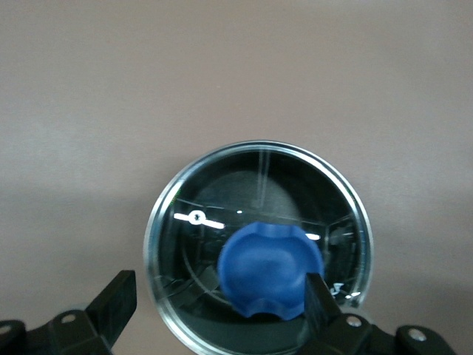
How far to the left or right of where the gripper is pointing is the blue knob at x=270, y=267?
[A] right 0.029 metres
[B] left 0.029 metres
[A] right 0.029 metres
